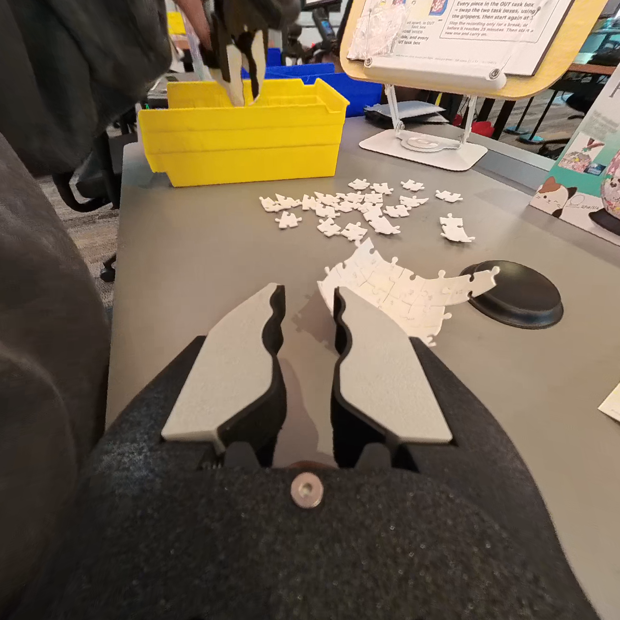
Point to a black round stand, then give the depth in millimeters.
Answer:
[516,295], 240 millimeters

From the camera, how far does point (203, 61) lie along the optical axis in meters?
0.386

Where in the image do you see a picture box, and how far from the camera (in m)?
(587, 188), 0.321 m

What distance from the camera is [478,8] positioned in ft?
1.179

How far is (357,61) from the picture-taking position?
0.449 metres

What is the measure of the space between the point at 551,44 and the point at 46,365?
62.4cm

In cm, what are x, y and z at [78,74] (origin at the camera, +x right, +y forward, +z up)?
(-26.7, 29.9, 27.2)

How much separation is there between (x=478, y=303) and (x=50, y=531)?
1.089 ft

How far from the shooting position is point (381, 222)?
0.343 meters

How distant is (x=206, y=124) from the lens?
1.150ft

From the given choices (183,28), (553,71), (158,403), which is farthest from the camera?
(183,28)

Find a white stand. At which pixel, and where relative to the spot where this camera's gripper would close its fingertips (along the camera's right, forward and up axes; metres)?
[436,67], offset (0.186, 0.238, 0.345)

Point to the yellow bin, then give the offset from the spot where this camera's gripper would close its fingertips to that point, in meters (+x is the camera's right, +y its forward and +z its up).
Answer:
(241, 147), offset (-0.100, 0.239, 0.228)

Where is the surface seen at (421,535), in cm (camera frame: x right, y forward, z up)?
(1.9, 4.4, -3.8)

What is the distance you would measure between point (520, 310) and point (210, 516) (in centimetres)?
27.5

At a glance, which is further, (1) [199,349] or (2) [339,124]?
(2) [339,124]

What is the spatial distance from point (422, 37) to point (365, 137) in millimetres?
207

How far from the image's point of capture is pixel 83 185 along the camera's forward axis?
0.904 m

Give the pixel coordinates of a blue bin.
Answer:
(335, 84)

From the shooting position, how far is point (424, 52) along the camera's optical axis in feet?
1.301

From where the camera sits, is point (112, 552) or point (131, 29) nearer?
point (112, 552)

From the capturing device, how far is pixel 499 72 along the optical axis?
346mm
